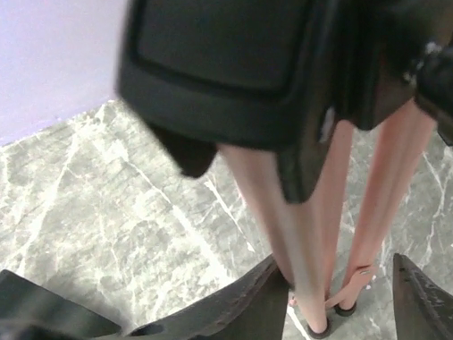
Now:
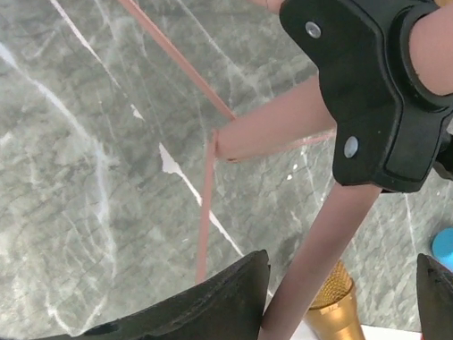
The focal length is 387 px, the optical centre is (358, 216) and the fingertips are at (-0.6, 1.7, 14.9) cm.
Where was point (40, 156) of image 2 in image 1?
[191, 280]
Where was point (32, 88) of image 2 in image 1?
[195, 240]
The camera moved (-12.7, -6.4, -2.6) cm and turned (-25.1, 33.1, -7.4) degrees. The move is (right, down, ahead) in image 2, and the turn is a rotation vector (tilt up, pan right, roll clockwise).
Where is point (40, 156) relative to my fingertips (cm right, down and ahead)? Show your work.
Match in image 1: (191, 280)
Lens distortion: small
Corrected for the turn = (191, 280) rotated by (25.1, -33.1, 7.4) degrees = (-252, 23)
Parallax in x = -252 - 40 = -292 px
Pixels from centre = -252 - 358 = -610 px
Depth = (focal length * move right - pixels from centre * move ahead) / parallax = (387 * (-12.7) - (-610) * (-2.6)) / (-292) = (-4914.9 - 1586) / (-292) = -6500.9 / (-292) = 22.3 cm
Right of the camera ≈ -18.6 cm
Down from the camera ≈ -3.5 cm
Offset = (right, down, depth) - fingertips = (-18.6, -3.5, 22.3) - (-0.6, 1.7, 14.9) = (-18.0, -5.2, 7.4) cm
Would closing now pinch that exact spot? no
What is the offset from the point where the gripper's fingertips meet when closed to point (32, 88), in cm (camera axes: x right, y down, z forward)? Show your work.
Match in image 1: (195, 240)
Lens distortion: small
Corrected for the turn = (195, 240) rotated by (25.1, -33.1, 7.4) degrees = (-264, -56)
Parallax in x = -264 - 32 = -296 px
Pixels from centre = -264 - 358 = -622 px
Depth = (focal length * move right - pixels from centre * move ahead) / parallax = (387 * (-12.7) - (-622) * (-2.6)) / (-296) = (-4914.9 - 1617.2) / (-296) = -6532.1 / (-296) = 22.1 cm
Right of the camera ≈ -18.9 cm
Down from the camera ≈ -7.4 cm
Offset = (right, down, depth) - fingertips = (-18.9, -7.4, 22.1) - (-0.6, 1.7, 14.9) = (-18.3, -9.1, 7.2) cm
Would closing now pinch that exact spot? no
